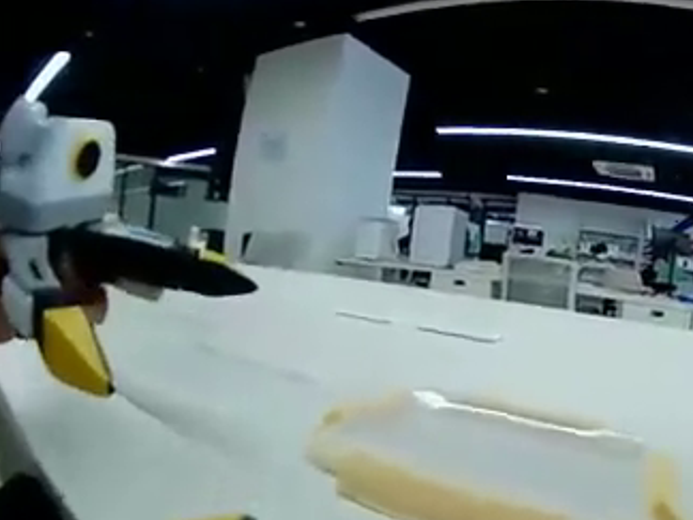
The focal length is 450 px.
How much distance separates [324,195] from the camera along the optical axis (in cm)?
353.1

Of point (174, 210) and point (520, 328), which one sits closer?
point (520, 328)

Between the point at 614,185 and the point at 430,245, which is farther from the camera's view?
the point at 614,185

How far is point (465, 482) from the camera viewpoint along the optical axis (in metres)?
0.217

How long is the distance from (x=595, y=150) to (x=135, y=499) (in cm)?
559.8

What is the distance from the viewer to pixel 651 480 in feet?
0.668

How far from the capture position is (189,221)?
16.678ft

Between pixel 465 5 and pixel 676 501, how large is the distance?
3567mm

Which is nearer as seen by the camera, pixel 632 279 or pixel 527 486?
pixel 527 486

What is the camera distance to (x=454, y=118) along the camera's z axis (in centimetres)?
525.5

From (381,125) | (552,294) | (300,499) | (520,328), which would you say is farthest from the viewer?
(381,125)

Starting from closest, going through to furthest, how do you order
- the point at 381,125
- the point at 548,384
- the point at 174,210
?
the point at 548,384, the point at 381,125, the point at 174,210

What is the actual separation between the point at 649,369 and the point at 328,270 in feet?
10.353

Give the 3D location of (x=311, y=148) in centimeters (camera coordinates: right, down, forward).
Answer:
(-31.8, -88.6, 357.5)

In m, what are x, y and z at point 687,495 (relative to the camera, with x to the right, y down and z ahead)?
(0.193, 0.138, 0.181)

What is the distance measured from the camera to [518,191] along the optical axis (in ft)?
17.013

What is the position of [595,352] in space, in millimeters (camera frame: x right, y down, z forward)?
(377, 137, 603)

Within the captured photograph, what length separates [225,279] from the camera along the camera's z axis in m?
0.304

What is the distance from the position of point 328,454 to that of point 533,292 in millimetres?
2396

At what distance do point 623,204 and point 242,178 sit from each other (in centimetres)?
417.3

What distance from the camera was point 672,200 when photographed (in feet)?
13.981

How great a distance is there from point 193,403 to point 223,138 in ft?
14.771

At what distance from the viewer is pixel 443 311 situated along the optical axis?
91.0 cm
